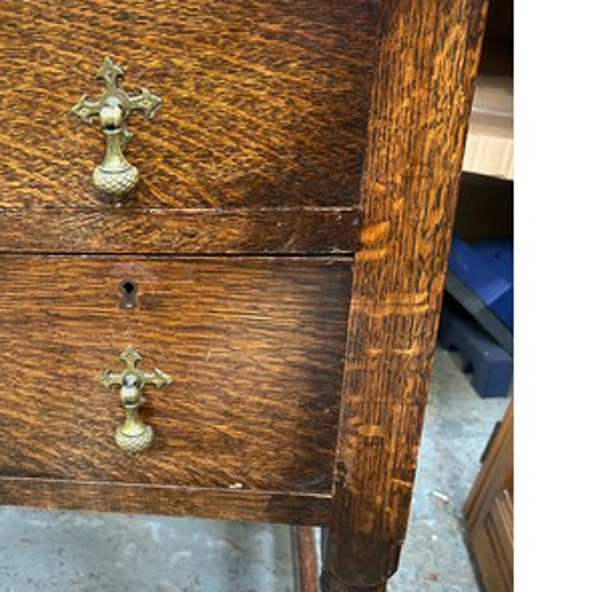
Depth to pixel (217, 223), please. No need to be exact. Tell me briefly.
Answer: The depth of pixel (217, 223) is 70 centimeters.
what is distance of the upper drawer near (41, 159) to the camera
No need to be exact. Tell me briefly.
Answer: The depth of the upper drawer near (41, 159) is 69 centimeters.
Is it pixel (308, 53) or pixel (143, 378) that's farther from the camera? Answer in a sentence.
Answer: From the camera's viewpoint, the farther of pixel (308, 53) and pixel (143, 378) is pixel (143, 378).
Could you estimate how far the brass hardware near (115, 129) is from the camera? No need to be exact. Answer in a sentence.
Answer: Measured from the camera, the brass hardware near (115, 129) is 66 centimeters away.
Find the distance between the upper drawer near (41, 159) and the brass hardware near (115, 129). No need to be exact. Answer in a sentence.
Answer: The brass hardware near (115, 129) lies at a distance from the upper drawer near (41, 159) of about 5 centimeters.
